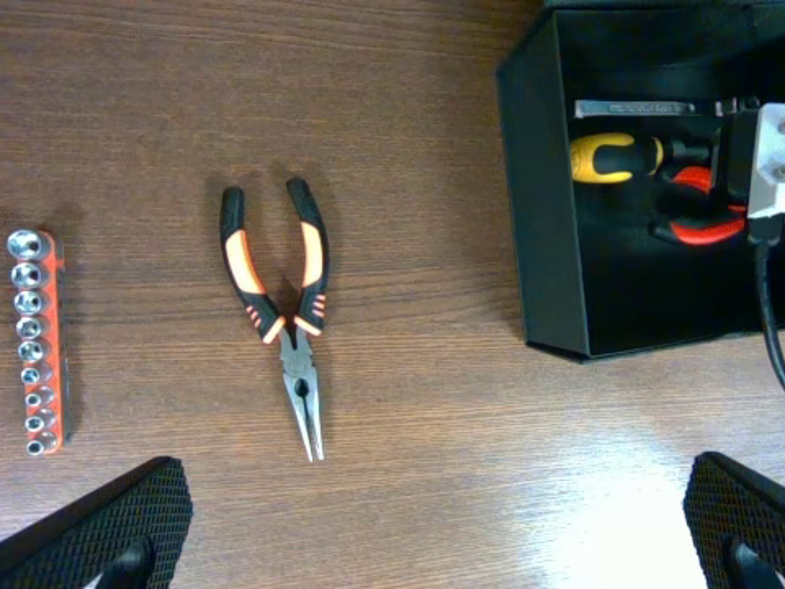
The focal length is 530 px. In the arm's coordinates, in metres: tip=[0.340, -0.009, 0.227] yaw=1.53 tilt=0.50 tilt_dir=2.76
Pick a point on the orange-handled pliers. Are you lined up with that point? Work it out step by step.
Orange-handled pliers: pixel (270, 324)
Going straight down, the gripper lands at: (369, 352)
Offset right in the picture: about -0.057 m
Offset up in the picture: about 0.018 m
Picture right, in the arm's axes = (cos(yaw), sin(yaw)) = (cos(1.53), sin(1.53)) = (0.041, 0.999)
Picture up, in the arm's axes = (-sin(yaw), cos(yaw)) = (-0.999, 0.041)
Move = offset right * picture right + offset up * picture up = -0.057 * (0.041, 0.999) + 0.018 * (-0.999, 0.041) = (-0.020, -0.056) m
New position = tip + move = (0.340, -0.009) + (-0.020, -0.056) = (0.320, -0.065) m
Length of the move = sqrt((-0.020)^2 + (-0.056)^2) = 0.059 m
Lined up (within 0.02 m)? 0.059 >= 0.02, so no
